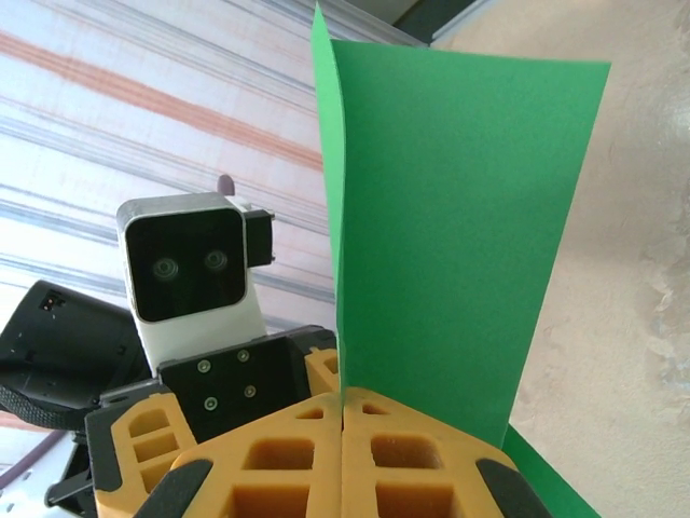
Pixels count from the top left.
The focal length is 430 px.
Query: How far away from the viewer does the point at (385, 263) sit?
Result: about 9.6 centimetres
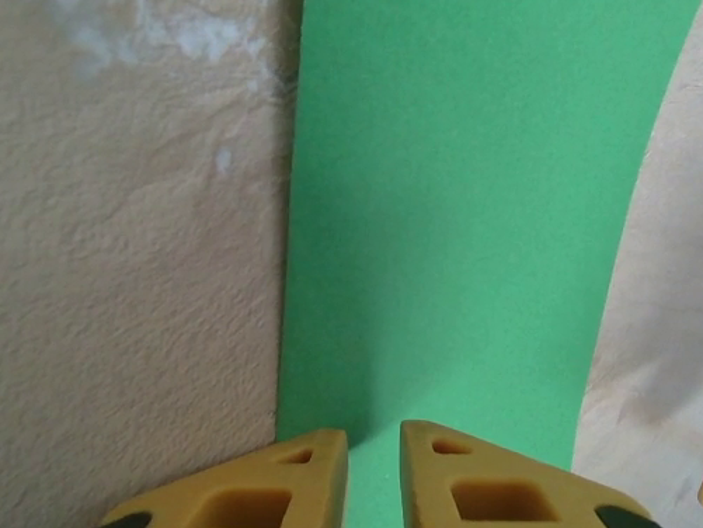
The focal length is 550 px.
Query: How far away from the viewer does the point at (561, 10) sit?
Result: about 9.3 centimetres
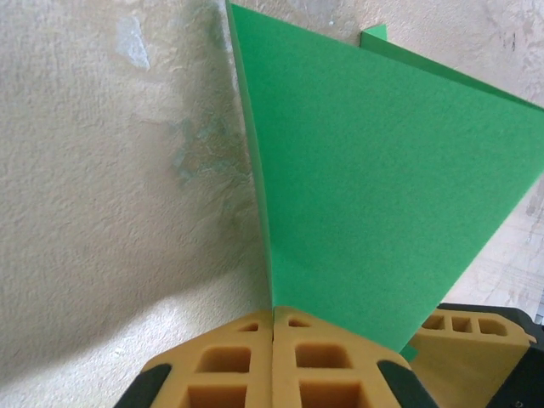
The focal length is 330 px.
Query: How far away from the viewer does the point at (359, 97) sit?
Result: about 9.1 centimetres
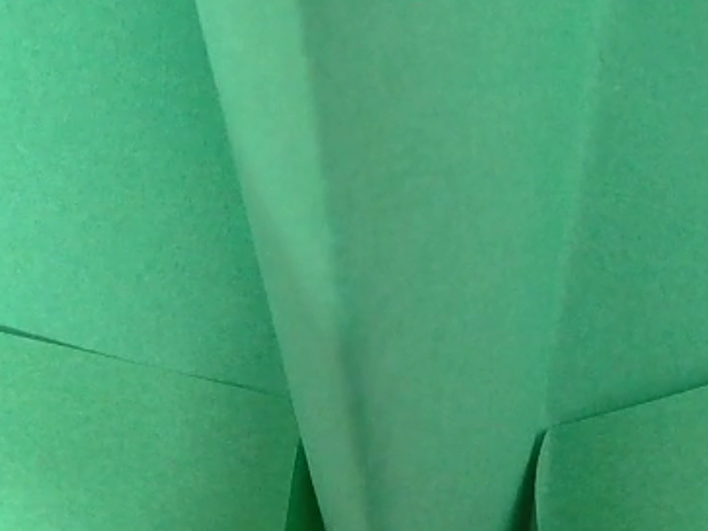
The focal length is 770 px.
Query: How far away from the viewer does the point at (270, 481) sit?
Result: about 8.9 centimetres
